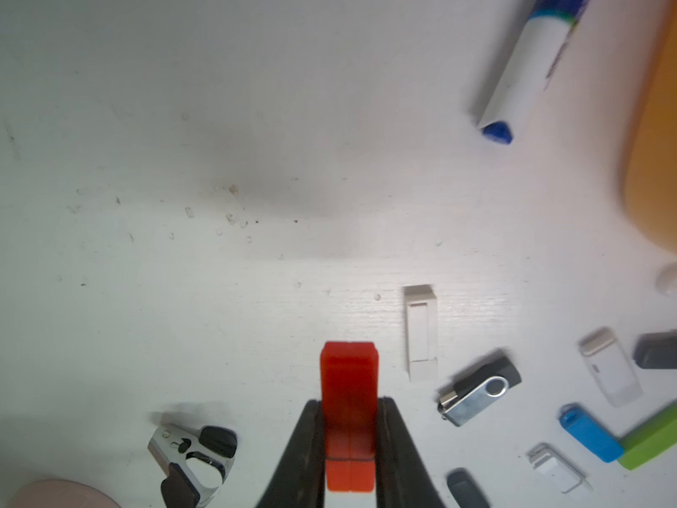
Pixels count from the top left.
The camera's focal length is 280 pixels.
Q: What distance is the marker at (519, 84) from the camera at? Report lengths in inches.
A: 4.4 inches
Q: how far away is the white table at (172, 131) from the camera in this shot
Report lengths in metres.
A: 0.143 metres
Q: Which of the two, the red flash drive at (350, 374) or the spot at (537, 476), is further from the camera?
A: the spot at (537, 476)
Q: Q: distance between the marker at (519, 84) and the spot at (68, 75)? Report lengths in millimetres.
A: 202 millimetres
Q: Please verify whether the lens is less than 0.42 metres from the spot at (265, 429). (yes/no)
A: yes
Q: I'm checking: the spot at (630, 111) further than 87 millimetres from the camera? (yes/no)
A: yes
